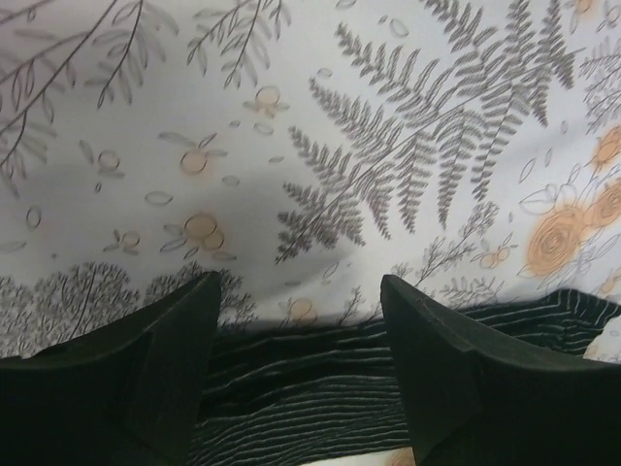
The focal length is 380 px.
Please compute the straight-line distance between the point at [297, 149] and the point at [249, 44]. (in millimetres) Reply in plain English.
It comes to 39 mm.

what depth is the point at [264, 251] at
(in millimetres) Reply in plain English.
The depth is 154 mm.

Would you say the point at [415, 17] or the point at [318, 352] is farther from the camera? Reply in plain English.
The point at [318, 352] is the farther one.

